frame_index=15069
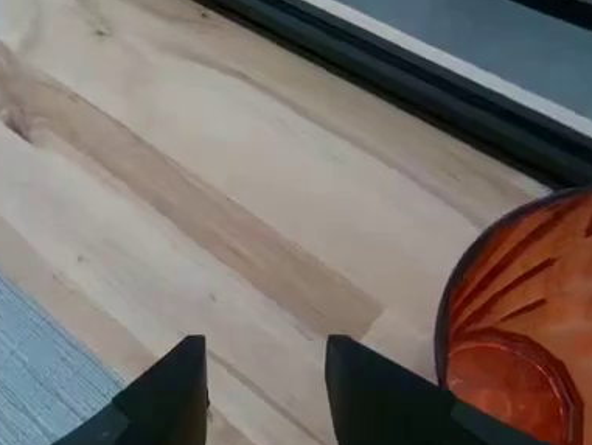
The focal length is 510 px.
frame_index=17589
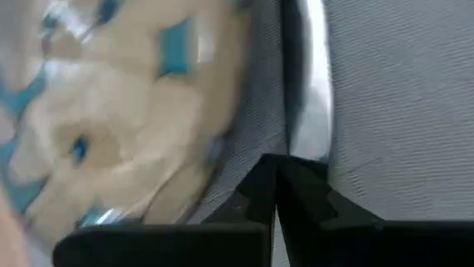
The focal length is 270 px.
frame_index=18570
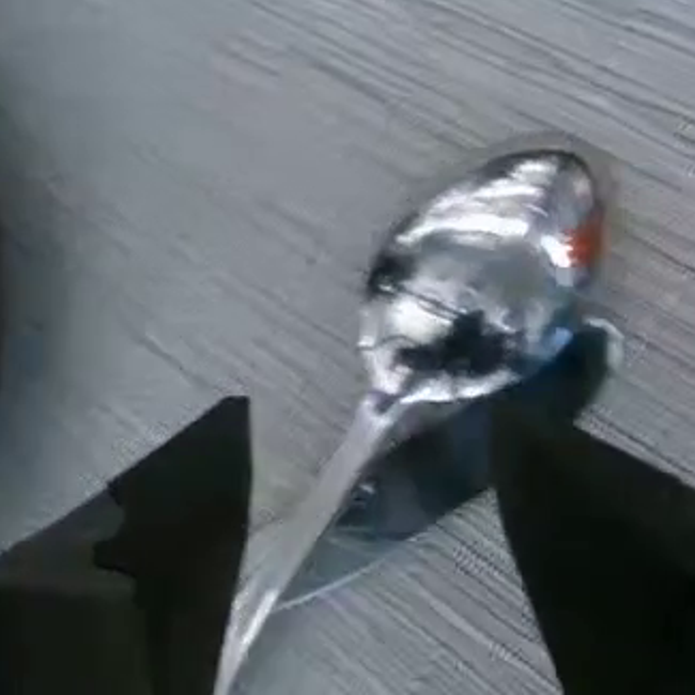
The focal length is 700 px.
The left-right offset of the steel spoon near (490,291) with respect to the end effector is 0.026 m to the right.
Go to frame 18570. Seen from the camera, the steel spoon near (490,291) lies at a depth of 0.142 m.
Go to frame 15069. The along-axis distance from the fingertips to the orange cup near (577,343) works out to 0.076 m.
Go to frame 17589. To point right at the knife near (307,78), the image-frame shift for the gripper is up.
